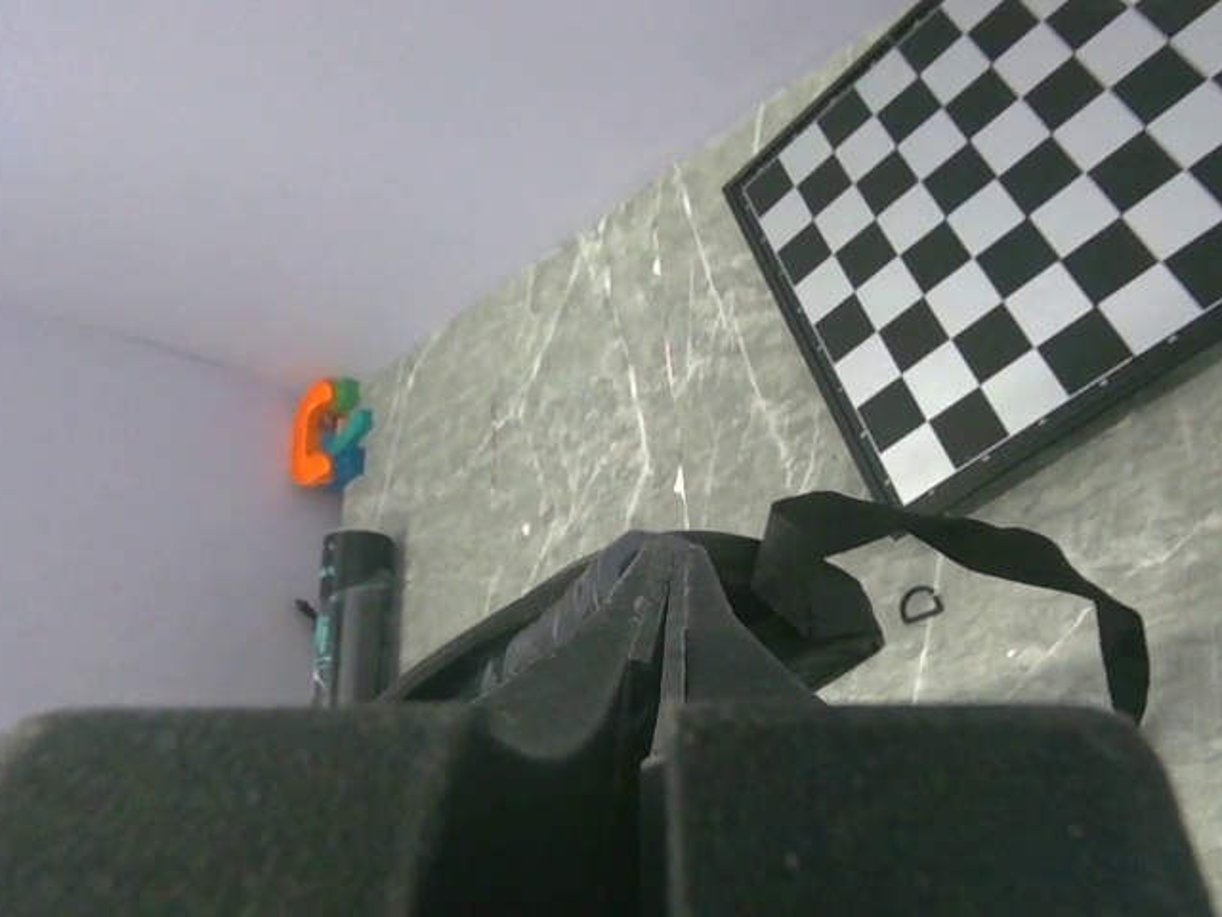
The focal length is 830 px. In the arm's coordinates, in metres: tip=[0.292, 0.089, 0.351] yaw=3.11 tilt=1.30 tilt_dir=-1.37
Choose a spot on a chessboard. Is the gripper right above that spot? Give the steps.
Chessboard: at (1102, 211)
Going straight down, the gripper lands at: (1157, 674)
Gap right in the picture ≈ 0.019 m (measured in the arm's xy plane; from this camera angle, the point appears left of the landing spot)
Gap up in the picture ≈ 0.241 m
Picture right, in the arm's axes = (cos(yaw), sin(yaw)) = (cos(3.11), sin(3.11)) = (-1.000, 0.032)
Picture up, in the arm's axes = (-sin(yaw), cos(yaw)) = (-0.032, -1.000)
Move = gap right × picture right + gap up × picture up = 0.019 × (-1.000, 0.032) + 0.241 × (-0.032, -1.000) = (-0.027, -0.240) m
Target = tip + move = (0.292, 0.089) + (-0.027, -0.240) = (0.265, -0.151) m
Length of the move = √((-0.027)² + (-0.240)²) = 0.242 m
Lined up (within 0.02 m)? 0.242 ≥ 0.02, so no
